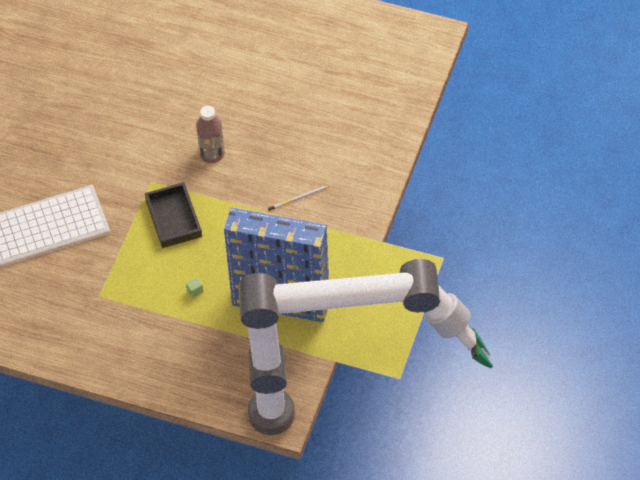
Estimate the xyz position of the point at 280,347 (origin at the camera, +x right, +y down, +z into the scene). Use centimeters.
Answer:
(-7.8, 21.1, 447.4)

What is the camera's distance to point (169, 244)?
4.865 metres

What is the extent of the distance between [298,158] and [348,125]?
0.141m

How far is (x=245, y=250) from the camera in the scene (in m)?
4.591

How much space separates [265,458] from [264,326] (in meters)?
1.099

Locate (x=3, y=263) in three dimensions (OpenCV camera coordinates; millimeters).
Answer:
(-673, 50, 4843)

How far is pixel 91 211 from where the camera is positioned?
16.096ft

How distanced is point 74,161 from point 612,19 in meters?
1.710

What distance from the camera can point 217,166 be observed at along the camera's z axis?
16.355 feet

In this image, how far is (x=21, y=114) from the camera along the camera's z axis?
5078mm

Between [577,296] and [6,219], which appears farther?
[577,296]

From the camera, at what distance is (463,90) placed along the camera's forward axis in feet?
19.358

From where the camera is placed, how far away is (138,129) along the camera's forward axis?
5047mm

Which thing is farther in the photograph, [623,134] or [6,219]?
[623,134]

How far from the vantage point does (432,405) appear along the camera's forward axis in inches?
211.90

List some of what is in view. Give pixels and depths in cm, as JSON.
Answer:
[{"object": "box", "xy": [276, 252], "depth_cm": 457.0}, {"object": "tray", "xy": [173, 215], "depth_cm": 491.1}]

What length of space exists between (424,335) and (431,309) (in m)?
1.106

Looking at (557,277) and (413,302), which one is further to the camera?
(557,277)
